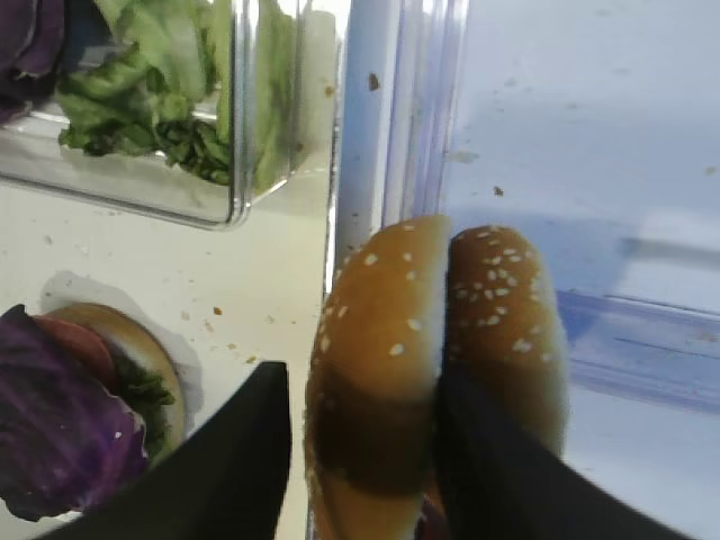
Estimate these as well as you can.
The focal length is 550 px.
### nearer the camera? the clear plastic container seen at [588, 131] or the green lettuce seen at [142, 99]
the clear plastic container

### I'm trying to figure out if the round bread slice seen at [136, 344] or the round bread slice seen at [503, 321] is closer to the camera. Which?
the round bread slice seen at [503, 321]

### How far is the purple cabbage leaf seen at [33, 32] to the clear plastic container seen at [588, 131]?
19.2 centimeters

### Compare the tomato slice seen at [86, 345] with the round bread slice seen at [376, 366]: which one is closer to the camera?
the round bread slice

